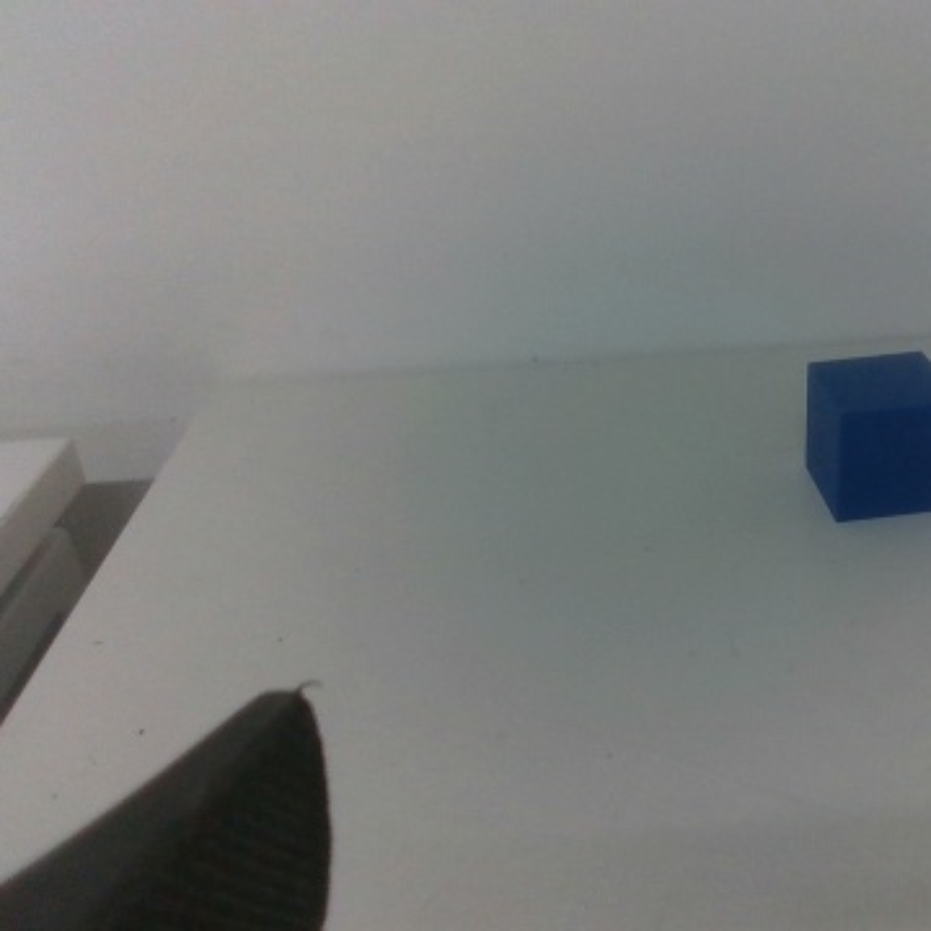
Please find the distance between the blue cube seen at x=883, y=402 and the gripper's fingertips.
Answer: From the end effector fingertips to the blue cube seen at x=883, y=402 it is 351 mm.
